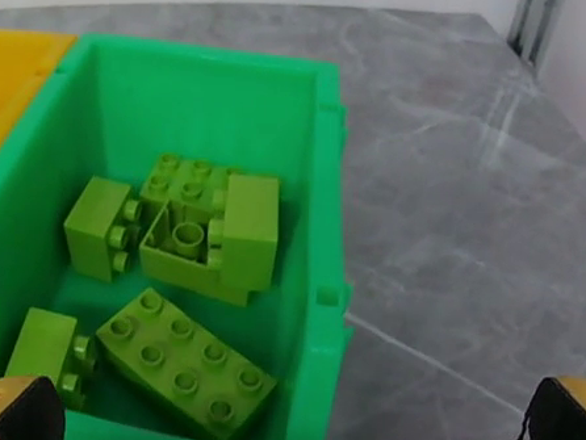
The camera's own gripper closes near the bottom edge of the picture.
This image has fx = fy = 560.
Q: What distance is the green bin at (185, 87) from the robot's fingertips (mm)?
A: The green bin at (185, 87) is 178 millimetres away.
